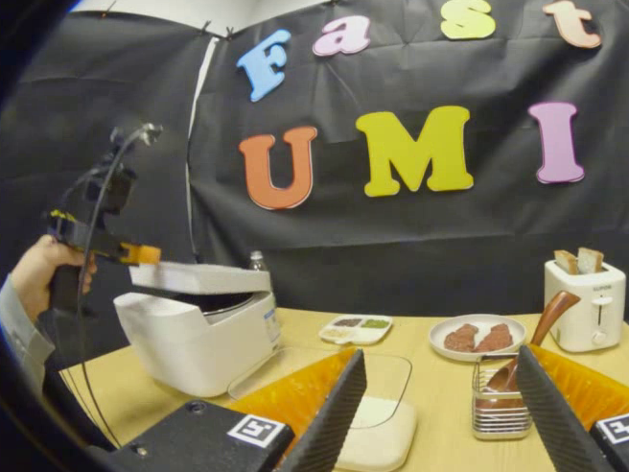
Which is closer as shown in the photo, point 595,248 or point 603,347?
point 603,347

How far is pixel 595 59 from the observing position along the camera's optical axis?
0.517 m

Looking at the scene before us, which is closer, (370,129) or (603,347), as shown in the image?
(603,347)

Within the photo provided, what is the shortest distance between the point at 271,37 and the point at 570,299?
1446 mm

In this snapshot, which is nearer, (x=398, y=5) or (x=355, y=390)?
(x=355, y=390)

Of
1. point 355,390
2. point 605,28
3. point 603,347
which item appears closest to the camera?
point 355,390

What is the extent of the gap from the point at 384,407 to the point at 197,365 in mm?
290

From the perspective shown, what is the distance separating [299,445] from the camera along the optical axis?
7.2 centimetres

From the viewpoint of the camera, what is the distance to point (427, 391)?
406 millimetres

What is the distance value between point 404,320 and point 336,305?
0.362 metres

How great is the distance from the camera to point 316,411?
0.094 m

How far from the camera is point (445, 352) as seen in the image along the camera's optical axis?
49.3 cm

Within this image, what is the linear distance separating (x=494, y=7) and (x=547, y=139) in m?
0.627

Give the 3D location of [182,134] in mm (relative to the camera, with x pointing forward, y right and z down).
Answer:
(1185, -617, -463)

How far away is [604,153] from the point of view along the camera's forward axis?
0.572 metres

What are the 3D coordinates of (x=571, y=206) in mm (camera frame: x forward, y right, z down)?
(657, 726, -101)

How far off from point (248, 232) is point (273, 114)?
1.600 feet

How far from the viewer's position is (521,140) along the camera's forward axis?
2.350 feet

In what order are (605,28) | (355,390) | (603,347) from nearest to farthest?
(355,390)
(603,347)
(605,28)

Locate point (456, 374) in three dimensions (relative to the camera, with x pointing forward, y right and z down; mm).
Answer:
(434, 218, 272)

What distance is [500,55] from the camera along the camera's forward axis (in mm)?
697

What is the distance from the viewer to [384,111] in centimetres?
90.3

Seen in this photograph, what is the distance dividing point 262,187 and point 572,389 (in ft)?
3.616
